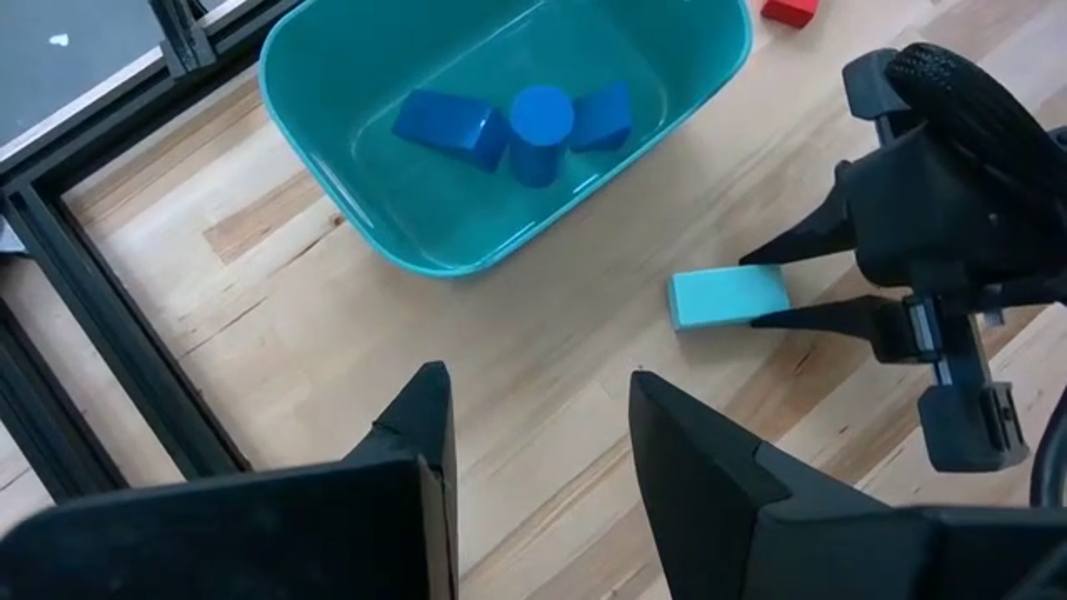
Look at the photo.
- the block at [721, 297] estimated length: 6.4 centimeters
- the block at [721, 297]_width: 3.0 centimeters
